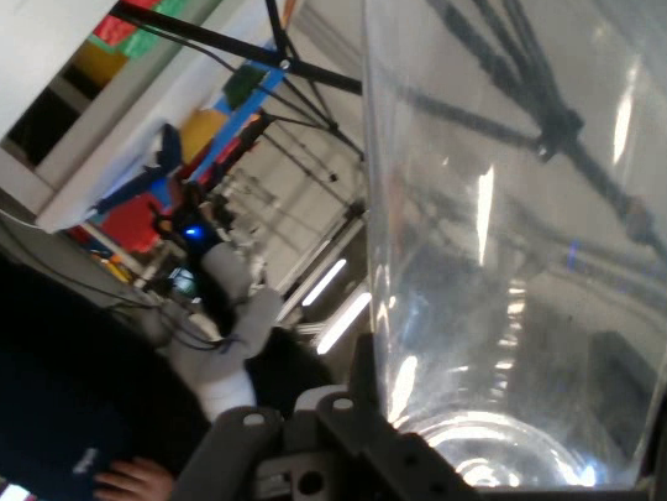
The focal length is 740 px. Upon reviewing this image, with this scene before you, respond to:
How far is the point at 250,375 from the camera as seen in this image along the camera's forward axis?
141.2cm

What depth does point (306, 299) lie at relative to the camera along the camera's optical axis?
536.4cm

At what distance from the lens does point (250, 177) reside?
5.187 meters

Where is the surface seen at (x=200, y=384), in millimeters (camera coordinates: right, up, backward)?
(-235, -237, -1338)

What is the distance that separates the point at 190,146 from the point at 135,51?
60.7 cm

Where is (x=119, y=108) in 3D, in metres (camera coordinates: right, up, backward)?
(-0.331, 0.221, -1.166)

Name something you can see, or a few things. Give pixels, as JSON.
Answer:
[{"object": "cup", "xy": [535, 208]}]

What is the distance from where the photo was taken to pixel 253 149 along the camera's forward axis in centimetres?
513.7

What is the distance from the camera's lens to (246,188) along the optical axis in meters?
5.208

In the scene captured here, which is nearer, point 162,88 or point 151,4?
point 151,4

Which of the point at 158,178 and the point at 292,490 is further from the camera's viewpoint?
the point at 158,178

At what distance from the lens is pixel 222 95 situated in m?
1.891

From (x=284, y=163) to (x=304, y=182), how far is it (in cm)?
18.7

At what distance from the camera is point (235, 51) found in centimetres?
81.1

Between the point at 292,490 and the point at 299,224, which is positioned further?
the point at 299,224

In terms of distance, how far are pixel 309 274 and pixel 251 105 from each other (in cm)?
328.4

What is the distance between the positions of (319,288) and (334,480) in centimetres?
521.1

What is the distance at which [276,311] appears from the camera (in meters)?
1.540
